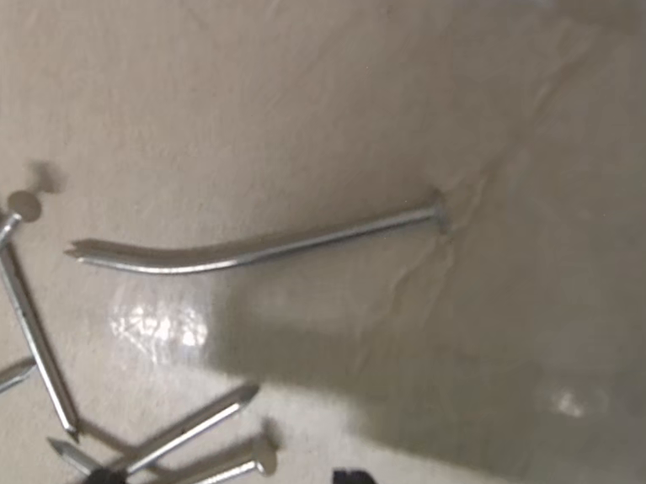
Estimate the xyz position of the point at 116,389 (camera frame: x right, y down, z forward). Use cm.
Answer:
(-4.5, 3.0, 12.1)

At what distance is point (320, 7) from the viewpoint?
90mm

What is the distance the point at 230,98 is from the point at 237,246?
26 mm

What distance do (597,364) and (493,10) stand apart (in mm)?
55

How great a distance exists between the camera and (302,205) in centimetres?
10.1

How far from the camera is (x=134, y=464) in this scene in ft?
0.40

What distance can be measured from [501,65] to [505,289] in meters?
0.03

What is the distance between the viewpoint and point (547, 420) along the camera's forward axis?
107mm

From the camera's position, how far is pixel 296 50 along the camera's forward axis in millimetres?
93

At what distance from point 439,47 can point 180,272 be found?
0.06 metres

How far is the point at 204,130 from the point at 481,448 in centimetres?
7.2

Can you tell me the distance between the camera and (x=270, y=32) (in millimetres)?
92

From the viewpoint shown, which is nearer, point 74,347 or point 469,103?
point 469,103

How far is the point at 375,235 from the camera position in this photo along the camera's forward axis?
0.329 feet

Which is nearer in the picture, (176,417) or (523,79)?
(523,79)

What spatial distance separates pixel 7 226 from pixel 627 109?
0.11m

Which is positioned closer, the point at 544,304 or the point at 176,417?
the point at 544,304

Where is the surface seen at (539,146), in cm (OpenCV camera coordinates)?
(3.2, -1.4, 9.2)

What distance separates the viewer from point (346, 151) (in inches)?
3.81

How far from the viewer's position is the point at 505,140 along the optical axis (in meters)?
0.09

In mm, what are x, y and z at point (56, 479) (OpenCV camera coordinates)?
(-65, 53, 133)
